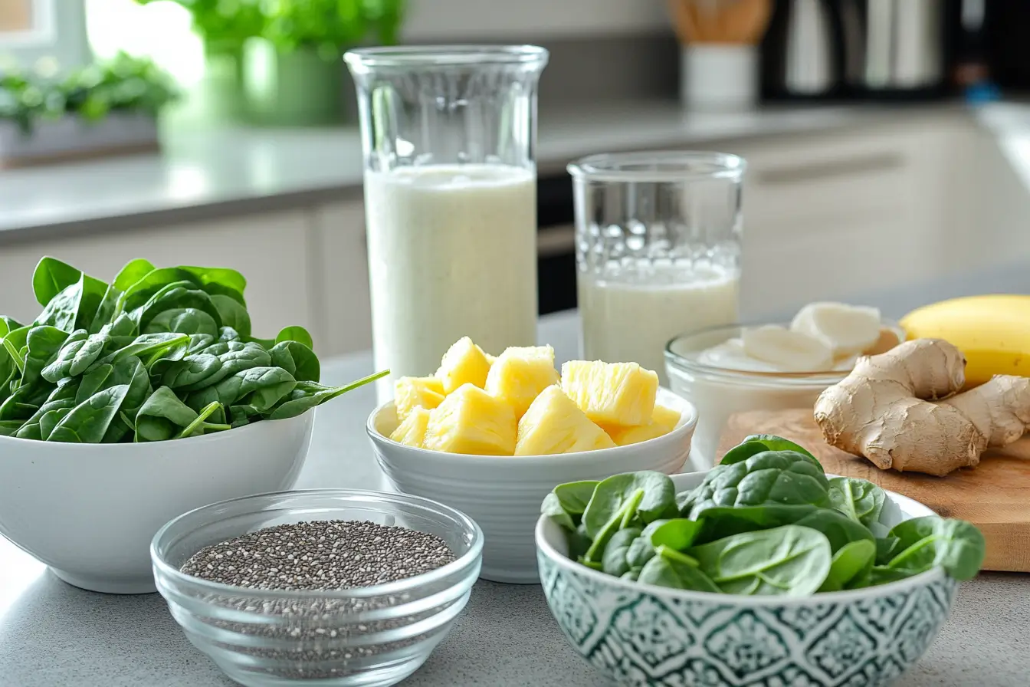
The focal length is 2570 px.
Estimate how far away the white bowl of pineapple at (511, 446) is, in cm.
101.9
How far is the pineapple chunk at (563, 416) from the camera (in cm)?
100.9
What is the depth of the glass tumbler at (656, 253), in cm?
127.5
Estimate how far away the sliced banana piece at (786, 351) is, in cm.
117.1
